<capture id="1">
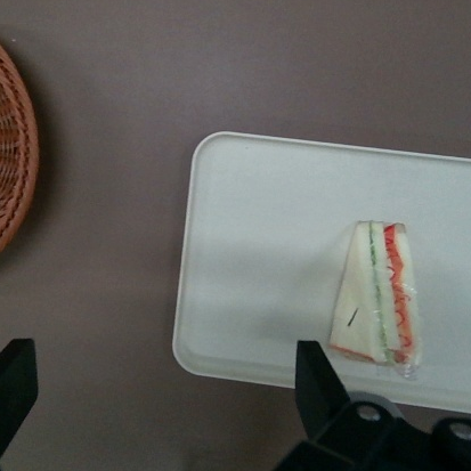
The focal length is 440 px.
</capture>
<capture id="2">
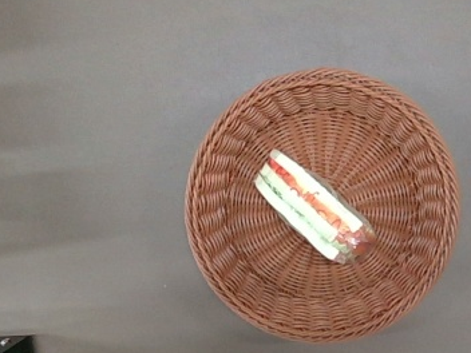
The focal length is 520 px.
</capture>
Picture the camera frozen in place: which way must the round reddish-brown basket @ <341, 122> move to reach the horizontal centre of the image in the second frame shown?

left

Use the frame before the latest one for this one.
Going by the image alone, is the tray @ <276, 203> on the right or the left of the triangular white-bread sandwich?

left

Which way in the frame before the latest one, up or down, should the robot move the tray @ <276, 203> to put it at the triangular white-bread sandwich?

down

